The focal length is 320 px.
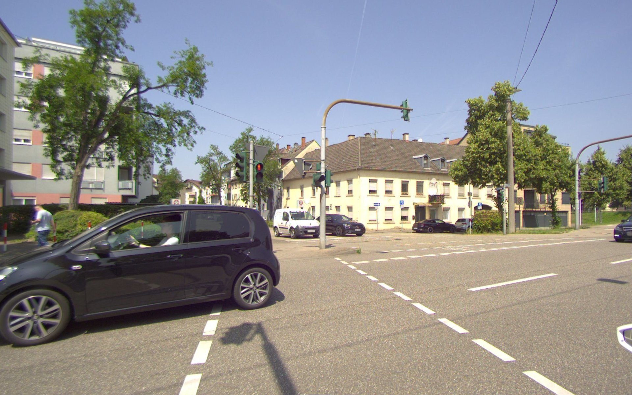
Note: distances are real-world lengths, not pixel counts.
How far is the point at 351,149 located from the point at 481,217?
1738 cm

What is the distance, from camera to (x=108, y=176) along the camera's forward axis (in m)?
40.5

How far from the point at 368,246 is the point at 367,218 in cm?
2210

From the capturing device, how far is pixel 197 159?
70.7 m

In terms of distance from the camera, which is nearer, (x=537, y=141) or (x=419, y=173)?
(x=537, y=141)

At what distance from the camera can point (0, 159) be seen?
88.6 ft

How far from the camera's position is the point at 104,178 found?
40.3 metres

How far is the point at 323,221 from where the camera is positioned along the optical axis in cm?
1204

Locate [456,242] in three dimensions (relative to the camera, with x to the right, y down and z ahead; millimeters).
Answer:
(6025, 1797, 14115)

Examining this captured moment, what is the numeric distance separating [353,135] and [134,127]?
28.3 metres

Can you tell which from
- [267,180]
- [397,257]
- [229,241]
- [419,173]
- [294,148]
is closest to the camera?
[229,241]

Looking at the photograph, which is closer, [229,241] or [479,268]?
[229,241]

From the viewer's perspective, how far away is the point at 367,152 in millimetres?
37439

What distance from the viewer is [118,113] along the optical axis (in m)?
21.2

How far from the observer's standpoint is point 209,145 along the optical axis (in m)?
71.3

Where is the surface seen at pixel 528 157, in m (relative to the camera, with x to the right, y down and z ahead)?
(17.12, -3.33, 26.40)

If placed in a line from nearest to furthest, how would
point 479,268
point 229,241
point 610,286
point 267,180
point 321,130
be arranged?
point 229,241, point 610,286, point 479,268, point 321,130, point 267,180

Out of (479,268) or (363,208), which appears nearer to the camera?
(479,268)

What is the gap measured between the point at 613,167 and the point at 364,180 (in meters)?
24.2

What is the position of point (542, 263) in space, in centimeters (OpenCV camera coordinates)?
(595, 162, 860)

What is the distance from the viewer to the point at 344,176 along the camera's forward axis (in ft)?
120

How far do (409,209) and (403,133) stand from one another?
11961mm

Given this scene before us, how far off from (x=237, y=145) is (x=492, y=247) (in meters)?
41.3
